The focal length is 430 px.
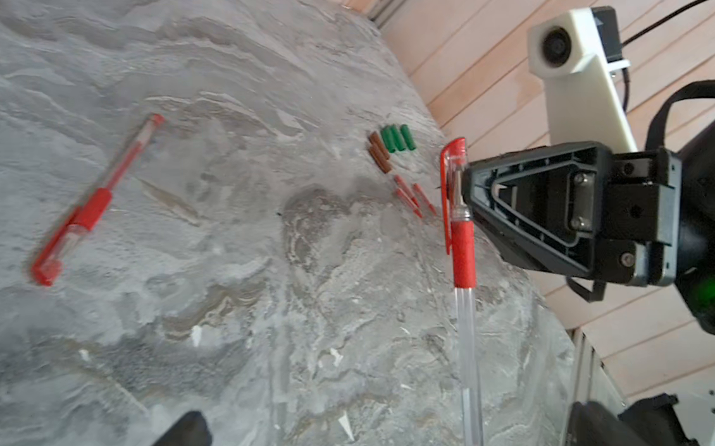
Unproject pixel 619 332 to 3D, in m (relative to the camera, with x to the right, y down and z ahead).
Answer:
(0.503, 0.195, 0.793)

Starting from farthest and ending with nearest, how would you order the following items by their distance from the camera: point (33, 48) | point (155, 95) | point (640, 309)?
1. point (640, 309)
2. point (155, 95)
3. point (33, 48)

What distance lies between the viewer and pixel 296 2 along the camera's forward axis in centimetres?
63.1

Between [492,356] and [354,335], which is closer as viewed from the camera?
[354,335]

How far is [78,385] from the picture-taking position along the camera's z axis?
0.788ft

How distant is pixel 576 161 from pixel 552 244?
0.142ft

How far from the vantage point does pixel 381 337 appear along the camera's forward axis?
0.415 meters

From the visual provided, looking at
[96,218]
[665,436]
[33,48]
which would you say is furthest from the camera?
[665,436]

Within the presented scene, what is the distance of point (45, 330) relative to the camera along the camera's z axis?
241 millimetres

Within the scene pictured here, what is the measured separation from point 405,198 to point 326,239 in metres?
0.181

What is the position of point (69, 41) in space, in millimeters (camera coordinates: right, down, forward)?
(-215, -129, 330)

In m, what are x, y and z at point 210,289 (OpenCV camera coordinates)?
(-0.102, 0.042, 0.316)

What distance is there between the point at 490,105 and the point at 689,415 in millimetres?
566

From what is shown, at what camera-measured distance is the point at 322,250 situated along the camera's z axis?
0.414 metres

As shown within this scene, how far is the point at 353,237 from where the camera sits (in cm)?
45.5

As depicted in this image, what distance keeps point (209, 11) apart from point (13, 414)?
0.390 metres

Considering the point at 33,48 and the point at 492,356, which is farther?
the point at 492,356

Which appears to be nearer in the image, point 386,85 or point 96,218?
point 96,218

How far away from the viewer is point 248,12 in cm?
52.1

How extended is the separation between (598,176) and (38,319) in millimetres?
300

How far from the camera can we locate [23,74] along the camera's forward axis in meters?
0.294

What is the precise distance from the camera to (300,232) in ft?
1.327

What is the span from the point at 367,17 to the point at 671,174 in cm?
80.2
